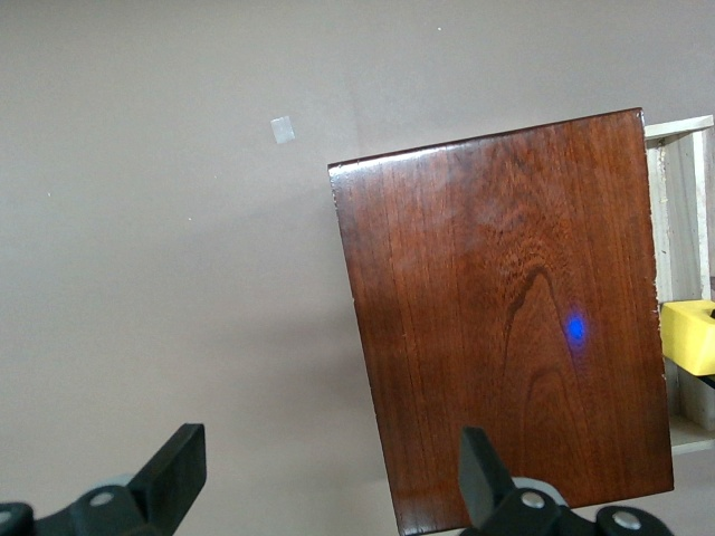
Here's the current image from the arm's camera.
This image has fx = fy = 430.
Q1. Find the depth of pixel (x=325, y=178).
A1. It's 55.3 cm away.

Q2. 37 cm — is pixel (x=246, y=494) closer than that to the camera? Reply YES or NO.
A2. NO

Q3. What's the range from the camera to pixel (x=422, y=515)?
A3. It's roughly 39.1 cm from the lens.

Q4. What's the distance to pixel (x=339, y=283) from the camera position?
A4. About 57.3 cm.

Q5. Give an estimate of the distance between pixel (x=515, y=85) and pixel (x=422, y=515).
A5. About 49.6 cm apart.

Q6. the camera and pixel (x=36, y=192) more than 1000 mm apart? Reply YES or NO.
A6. NO

